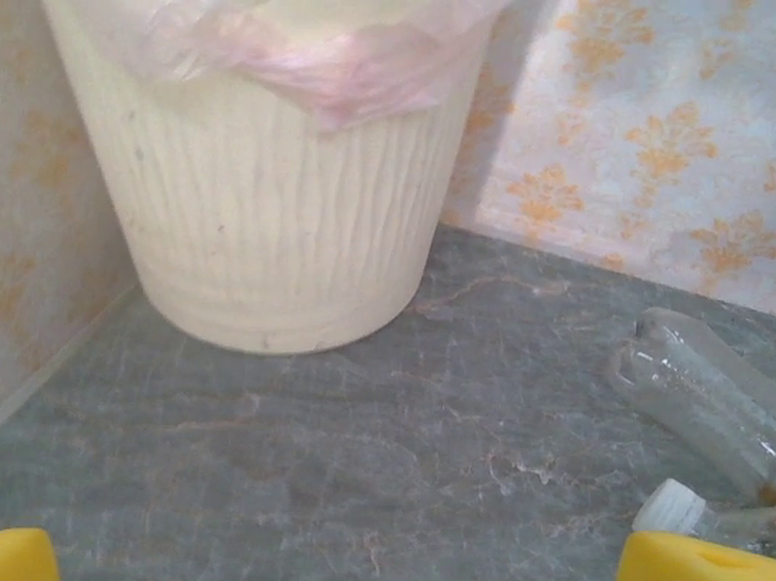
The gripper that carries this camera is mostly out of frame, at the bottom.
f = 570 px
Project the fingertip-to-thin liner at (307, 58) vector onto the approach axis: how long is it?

~7.1 in

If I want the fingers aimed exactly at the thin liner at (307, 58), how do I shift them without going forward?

0.5 in to the left, 3.1 in up

